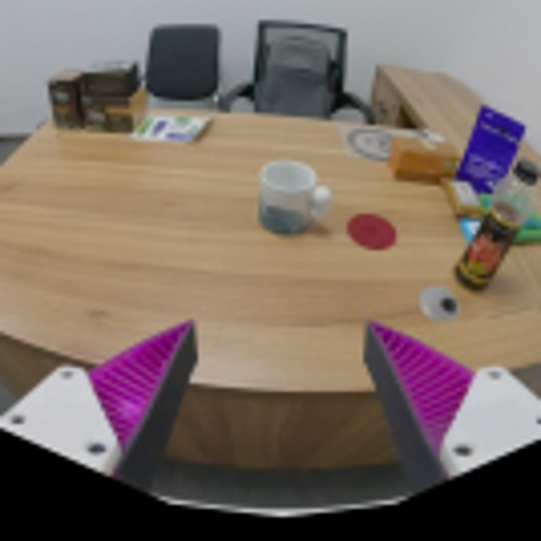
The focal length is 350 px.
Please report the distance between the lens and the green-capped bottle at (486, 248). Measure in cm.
From the lens, the green-capped bottle at (486, 248) is about 46.0 cm away.
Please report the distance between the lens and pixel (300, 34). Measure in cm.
From the lens, pixel (300, 34) is about 133.5 cm away.
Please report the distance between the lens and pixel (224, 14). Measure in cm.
From the lens, pixel (224, 14) is about 151.8 cm away.
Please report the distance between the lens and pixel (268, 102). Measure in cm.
From the lens, pixel (268, 102) is about 137.5 cm away.
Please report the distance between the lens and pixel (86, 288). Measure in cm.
From the lens, pixel (86, 288) is about 47.7 cm away.
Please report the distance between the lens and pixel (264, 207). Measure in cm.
From the lens, pixel (264, 207) is about 56.5 cm away.
